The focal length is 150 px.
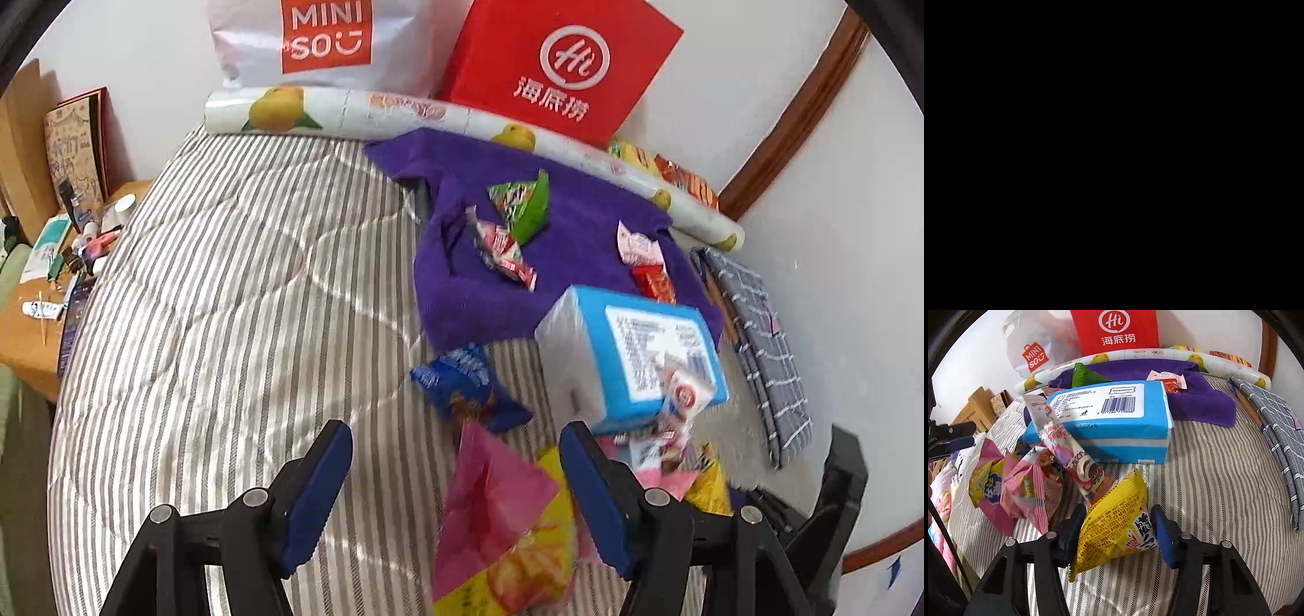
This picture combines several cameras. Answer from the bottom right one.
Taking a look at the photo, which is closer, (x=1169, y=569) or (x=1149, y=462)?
(x=1169, y=569)

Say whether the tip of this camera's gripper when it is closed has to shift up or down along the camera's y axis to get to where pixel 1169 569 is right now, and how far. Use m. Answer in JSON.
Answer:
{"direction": "down", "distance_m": 0.046}

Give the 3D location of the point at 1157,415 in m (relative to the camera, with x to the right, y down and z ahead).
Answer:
(0.032, -0.045, 0.110)

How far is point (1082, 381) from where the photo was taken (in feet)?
0.777

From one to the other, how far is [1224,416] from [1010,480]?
10.66 inches

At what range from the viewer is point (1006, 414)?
1.093 feet

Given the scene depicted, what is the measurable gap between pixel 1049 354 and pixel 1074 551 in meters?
0.488

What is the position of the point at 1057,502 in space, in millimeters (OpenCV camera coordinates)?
(-60, 31, 131)

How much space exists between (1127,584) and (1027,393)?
557mm

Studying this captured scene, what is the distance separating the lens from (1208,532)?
0.343 ft

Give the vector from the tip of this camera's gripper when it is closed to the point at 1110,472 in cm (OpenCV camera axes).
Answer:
(-1.0, -3.5, 2.5)

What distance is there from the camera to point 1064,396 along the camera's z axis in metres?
0.155

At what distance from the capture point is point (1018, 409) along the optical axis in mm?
321

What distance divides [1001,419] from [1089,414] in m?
0.416

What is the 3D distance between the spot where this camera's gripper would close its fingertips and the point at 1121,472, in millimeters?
41

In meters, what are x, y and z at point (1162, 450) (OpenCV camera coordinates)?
(0.040, -0.019, 0.129)

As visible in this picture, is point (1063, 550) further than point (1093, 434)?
No

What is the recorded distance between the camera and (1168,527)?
0.082 meters

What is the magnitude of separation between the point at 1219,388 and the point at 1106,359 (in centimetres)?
28.7

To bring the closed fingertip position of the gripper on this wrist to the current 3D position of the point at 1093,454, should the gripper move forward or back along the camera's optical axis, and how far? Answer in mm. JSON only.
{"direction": "forward", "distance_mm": 21}

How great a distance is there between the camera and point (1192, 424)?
17.9cm

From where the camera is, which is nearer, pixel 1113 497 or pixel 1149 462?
pixel 1113 497

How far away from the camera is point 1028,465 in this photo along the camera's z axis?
107 mm

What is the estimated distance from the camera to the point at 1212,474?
0.440ft

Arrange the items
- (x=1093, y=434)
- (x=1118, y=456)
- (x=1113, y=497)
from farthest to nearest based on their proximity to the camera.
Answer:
(x=1118, y=456) → (x=1093, y=434) → (x=1113, y=497)

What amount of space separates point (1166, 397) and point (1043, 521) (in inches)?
6.54

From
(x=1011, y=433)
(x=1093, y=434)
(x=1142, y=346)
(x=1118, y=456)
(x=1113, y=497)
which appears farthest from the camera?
(x=1142, y=346)
